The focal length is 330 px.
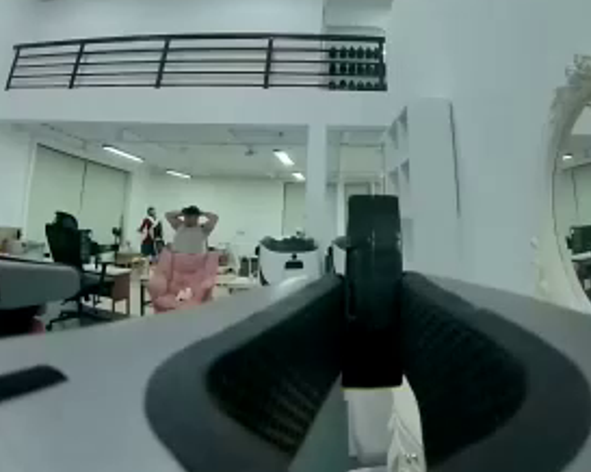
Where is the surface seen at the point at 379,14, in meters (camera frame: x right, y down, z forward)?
(1.337, -3.724, 4.535)

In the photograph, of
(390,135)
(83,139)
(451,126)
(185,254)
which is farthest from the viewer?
(83,139)

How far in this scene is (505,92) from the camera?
94.4 centimetres

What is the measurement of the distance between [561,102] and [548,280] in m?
0.485

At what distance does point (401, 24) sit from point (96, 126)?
4311mm

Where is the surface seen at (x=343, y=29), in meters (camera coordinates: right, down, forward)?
(0.684, -3.379, 4.633)

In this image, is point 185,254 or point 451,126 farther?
point 185,254

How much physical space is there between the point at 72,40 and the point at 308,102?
3786 millimetres

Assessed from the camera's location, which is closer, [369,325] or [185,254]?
[369,325]

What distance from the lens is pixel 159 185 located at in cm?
788.0

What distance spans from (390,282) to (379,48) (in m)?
4.503

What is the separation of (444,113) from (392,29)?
2194 millimetres

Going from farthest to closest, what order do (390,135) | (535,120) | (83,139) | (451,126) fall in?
(83,139), (390,135), (451,126), (535,120)

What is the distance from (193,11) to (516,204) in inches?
197.20

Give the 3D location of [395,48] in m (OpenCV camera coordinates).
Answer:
(1.027, -1.969, 2.970)

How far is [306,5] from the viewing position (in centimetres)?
397.0

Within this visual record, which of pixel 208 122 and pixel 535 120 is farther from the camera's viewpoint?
pixel 208 122

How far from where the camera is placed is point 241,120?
381.1 cm

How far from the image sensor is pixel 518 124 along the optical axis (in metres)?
0.899

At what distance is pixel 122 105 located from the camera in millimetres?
4003

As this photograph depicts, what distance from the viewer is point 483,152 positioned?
119.4cm

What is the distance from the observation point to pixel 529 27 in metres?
0.717

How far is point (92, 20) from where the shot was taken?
424.5cm
